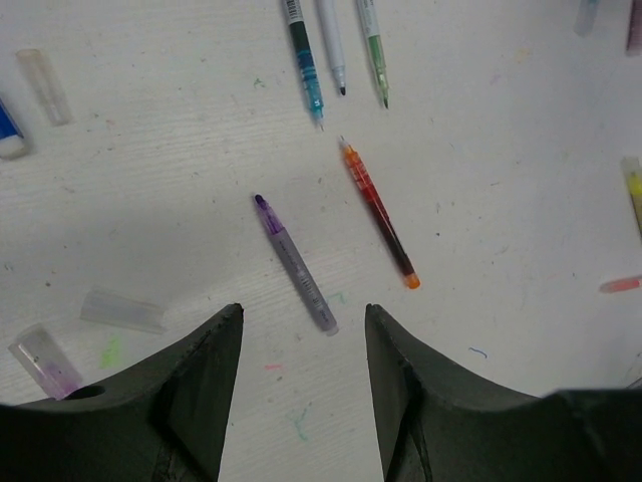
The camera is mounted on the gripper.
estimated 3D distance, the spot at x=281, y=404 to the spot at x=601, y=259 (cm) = 35.2
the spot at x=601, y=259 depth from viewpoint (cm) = 39.7
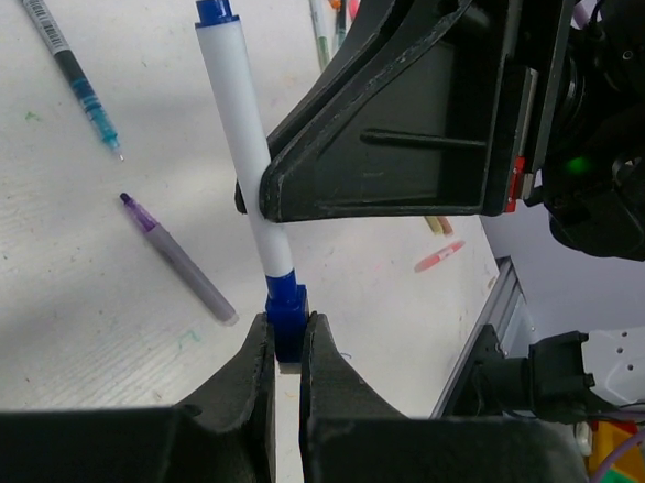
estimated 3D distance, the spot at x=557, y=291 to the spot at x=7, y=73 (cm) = 79.3
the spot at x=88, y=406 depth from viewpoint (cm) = 21.1
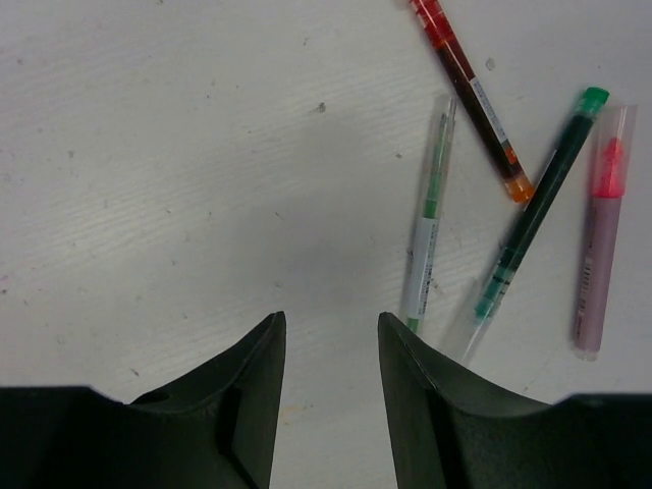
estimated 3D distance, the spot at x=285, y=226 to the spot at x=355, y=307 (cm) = 5.2
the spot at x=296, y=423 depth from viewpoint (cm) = 21.1
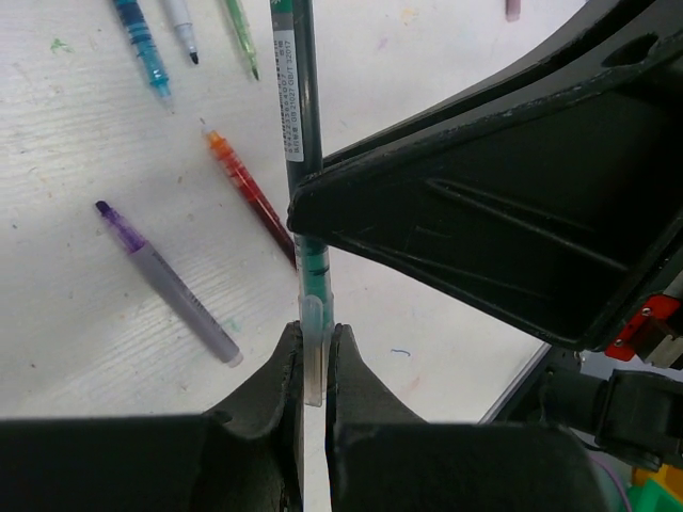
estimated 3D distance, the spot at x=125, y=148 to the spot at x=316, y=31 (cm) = 13.5
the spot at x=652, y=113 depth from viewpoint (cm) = 7.7
